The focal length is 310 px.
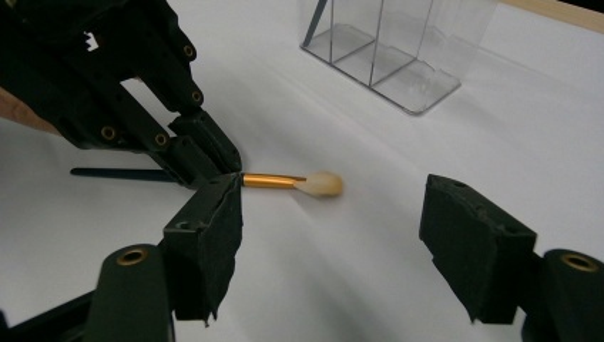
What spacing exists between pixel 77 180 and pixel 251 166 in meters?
0.111

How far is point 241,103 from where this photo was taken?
0.750ft

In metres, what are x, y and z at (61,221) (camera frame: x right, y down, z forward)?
(-0.136, 0.029, 0.175)

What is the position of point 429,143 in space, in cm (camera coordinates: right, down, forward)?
(8.1, -1.7, 19.5)

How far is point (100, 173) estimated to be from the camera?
0.638 ft

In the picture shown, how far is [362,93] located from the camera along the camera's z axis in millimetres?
227

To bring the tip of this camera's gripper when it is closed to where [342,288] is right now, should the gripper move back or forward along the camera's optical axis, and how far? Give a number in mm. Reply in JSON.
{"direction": "forward", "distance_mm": 30}

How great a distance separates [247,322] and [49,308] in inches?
3.77

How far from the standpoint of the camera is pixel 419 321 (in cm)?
13.2

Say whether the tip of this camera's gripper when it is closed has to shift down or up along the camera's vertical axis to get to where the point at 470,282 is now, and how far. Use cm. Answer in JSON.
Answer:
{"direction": "down", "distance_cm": 2.1}

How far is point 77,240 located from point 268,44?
208mm

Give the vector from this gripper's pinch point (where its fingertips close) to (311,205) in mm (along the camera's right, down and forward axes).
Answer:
(-4, 13, 58)

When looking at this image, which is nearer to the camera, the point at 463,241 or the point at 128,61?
the point at 463,241

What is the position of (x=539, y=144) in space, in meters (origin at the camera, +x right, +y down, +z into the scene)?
(0.148, -0.016, 0.191)

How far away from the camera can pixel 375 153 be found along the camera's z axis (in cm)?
19.2

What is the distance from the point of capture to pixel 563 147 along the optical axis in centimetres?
18.9

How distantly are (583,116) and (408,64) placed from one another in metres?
0.124

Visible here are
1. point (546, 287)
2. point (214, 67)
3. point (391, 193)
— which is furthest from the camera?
point (214, 67)

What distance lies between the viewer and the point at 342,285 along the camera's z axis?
143 millimetres

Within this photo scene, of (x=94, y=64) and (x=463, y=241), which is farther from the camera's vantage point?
(x=94, y=64)

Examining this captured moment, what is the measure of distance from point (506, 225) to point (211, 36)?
0.970 feet

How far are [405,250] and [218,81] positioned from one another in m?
0.187

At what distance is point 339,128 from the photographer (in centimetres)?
20.6

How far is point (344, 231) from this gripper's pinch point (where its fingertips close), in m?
0.056

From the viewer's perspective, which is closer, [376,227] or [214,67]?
[376,227]

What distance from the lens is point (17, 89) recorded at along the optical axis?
108mm

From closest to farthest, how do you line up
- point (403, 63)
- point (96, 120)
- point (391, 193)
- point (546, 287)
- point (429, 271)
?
point (546, 287) < point (96, 120) < point (429, 271) < point (391, 193) < point (403, 63)
